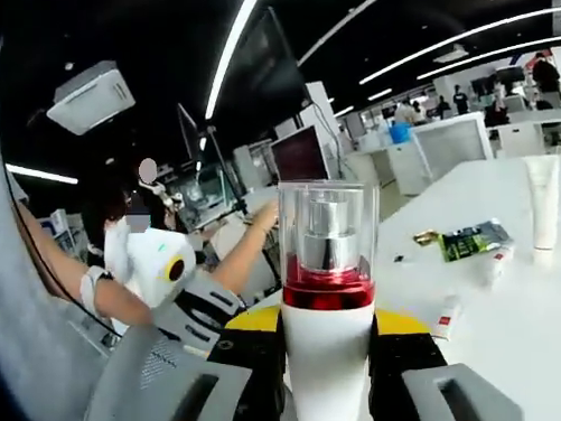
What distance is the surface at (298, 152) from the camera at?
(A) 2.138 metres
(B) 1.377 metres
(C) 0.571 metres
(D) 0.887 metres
(D) 0.887 metres

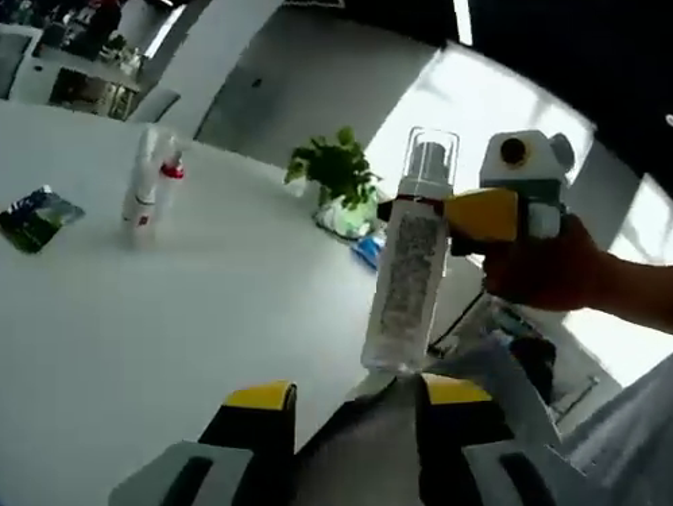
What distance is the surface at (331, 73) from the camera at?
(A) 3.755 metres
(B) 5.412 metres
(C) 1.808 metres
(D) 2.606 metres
(D) 2.606 metres

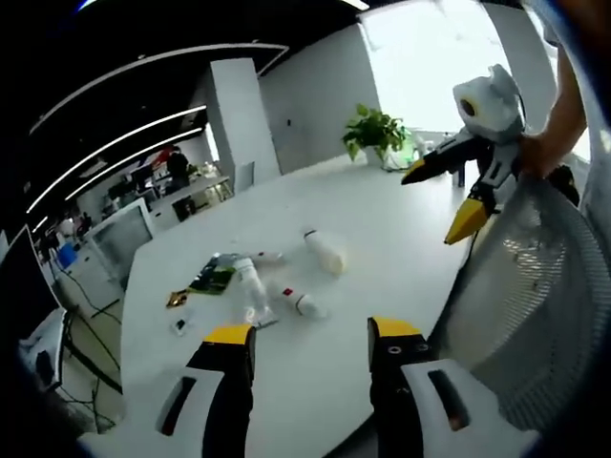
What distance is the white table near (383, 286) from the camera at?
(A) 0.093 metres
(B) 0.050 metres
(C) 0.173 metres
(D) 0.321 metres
(D) 0.321 metres

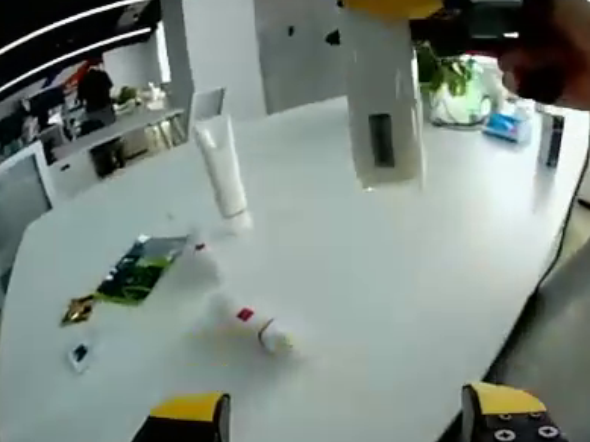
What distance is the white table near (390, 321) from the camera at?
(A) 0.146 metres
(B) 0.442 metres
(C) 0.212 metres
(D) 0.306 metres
(D) 0.306 metres

